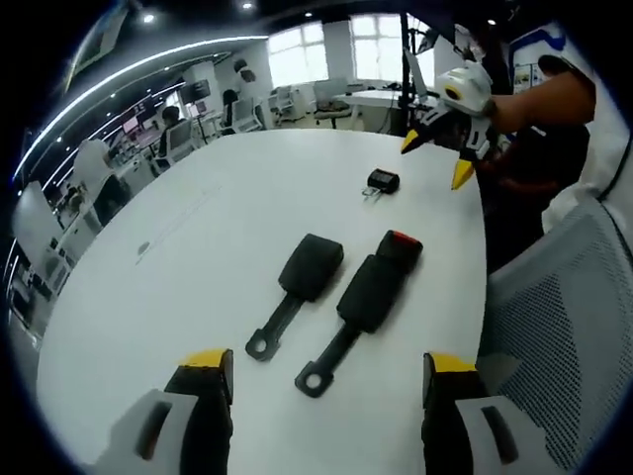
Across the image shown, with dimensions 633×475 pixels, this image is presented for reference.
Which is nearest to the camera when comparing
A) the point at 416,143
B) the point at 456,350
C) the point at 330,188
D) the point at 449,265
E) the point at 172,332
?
the point at 456,350

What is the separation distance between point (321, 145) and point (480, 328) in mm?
555

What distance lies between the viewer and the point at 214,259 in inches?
10.73

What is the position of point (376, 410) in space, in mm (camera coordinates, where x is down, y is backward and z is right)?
(136, -141, 45)

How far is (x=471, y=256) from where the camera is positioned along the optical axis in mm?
243

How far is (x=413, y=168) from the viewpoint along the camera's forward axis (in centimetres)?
41.6

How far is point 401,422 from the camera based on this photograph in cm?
12.9

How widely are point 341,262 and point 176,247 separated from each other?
278mm

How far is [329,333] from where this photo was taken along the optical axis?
196mm

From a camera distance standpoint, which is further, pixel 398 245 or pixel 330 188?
pixel 330 188

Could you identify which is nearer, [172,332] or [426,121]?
[172,332]

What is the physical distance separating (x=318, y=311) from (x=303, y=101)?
4.377 meters

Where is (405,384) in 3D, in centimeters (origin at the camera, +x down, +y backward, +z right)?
(11.9, -15.4, 7.3)

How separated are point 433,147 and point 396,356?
61.0 centimetres

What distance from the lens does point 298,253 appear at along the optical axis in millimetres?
232

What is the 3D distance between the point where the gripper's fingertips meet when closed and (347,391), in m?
0.077

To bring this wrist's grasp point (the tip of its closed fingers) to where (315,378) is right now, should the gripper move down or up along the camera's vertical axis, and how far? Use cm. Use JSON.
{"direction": "down", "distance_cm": 5.4}

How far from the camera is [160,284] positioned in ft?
0.797

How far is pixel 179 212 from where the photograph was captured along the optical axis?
1.228 feet

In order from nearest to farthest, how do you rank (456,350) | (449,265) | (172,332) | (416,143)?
(456,350)
(172,332)
(449,265)
(416,143)

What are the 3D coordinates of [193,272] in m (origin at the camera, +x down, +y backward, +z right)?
(0.028, -0.258, -0.188)

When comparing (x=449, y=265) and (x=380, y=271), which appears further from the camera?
(x=449, y=265)

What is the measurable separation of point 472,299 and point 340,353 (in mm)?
167

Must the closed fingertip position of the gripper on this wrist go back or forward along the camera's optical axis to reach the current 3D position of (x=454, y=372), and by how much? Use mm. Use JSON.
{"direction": "back", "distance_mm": 43}

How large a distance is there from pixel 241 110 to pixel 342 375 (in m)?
3.135

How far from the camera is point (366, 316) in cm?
18.6

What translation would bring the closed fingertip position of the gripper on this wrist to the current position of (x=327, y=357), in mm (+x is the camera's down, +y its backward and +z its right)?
(37, -59, -1)
